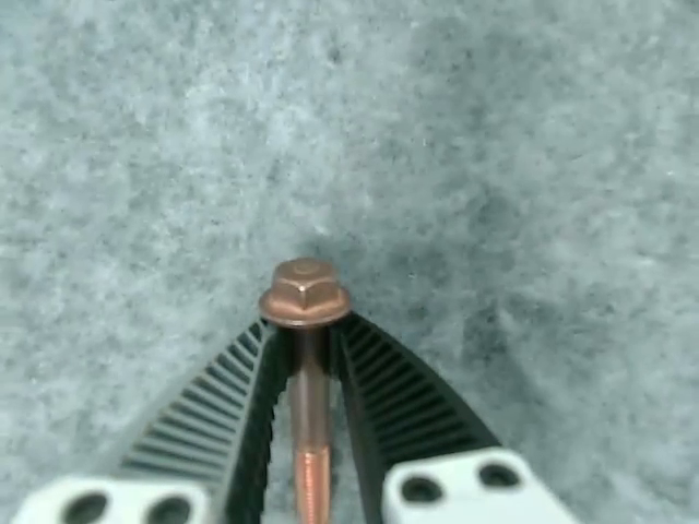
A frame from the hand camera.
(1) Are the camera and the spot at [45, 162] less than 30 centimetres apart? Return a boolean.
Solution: True
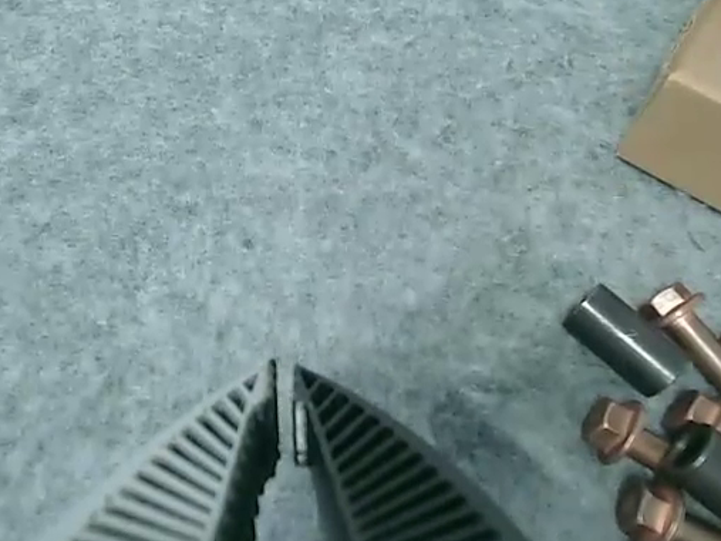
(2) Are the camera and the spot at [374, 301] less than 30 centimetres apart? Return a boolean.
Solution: True
